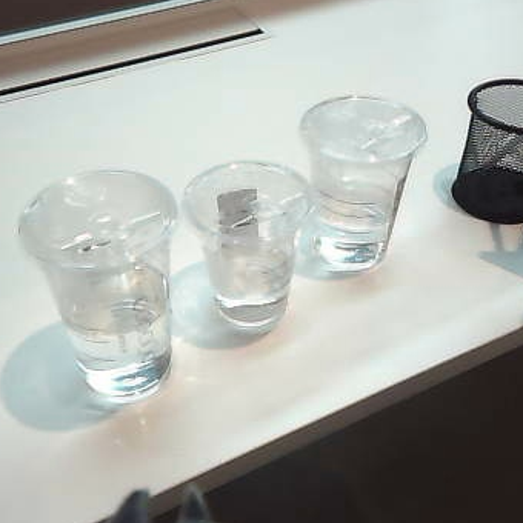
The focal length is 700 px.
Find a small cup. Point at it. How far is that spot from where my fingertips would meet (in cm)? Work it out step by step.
Where the fingertips would meet: pixel (166, 518), depth ≈ 9.5 cm
Small cup: pixel (246, 209), depth ≈ 49.4 cm
Ahead = object depth - fingertip depth = 49.4 - 9.5 = 39.9 cm
Right of the fingertips ≈ 1.8 cm
Down from the fingertips ≈ -5.8 cm
Distance = √(ahead² + right² + down²) = √(39.9² + 1.8² + (-5.8)²) = 40.4 cm
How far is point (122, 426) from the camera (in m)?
0.481
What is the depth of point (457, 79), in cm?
84.0
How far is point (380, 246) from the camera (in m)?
0.584
